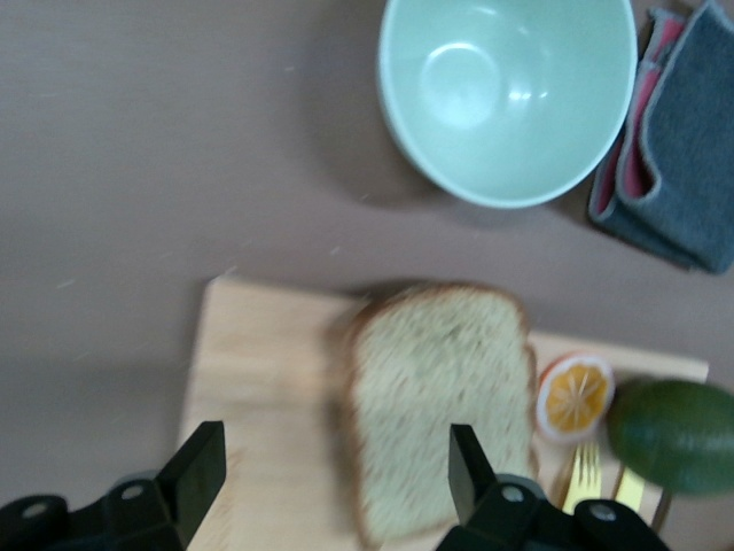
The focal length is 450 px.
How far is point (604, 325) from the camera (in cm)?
29.3
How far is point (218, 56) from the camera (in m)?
0.210
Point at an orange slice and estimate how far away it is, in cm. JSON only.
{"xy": [577, 383], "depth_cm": 27.3}
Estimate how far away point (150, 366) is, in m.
0.227
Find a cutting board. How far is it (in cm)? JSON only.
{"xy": [266, 366], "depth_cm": 22.9}
